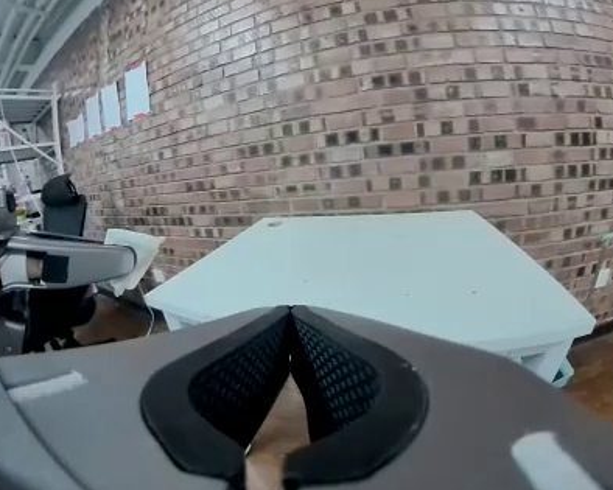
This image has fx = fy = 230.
Input: Is the spot at (307, 171) less than 40 centimeters from the camera?
Output: No
Input: How far away does the spot at (360, 263) sit from the point where this was shot? Use a full sentence.
Output: The z-distance from the camera to the spot at (360, 263) is 52.4 centimeters.
Input: So which is further, the spot at (315, 268) or the spot at (179, 73)? Use a full sentence.
Output: Depth comparison of the spot at (315, 268) and the spot at (179, 73): the farther is the spot at (179, 73).
Input: From this vantage point, how far off is the spot at (397, 122)? Use a full sentence.
Output: Along the camera's viewing axis, the spot at (397, 122) is 70.3 centimeters out.
